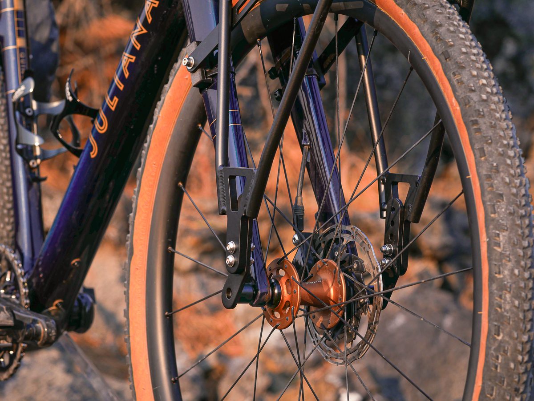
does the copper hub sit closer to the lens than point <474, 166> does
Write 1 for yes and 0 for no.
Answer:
0
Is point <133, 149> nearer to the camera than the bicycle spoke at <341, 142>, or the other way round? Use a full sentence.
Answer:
Looking at the bicycle spoke at <341, 142> and point <133, 149>, what sits nearer the lens is the bicycle spoke at <341, 142>.
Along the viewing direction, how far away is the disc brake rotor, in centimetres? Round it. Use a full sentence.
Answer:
Measured from the camera, the disc brake rotor is 106 cm away.
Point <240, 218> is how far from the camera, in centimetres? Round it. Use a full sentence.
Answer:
From the lens, point <240, 218> is about 104 cm away.
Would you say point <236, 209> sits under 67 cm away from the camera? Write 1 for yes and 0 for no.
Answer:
0
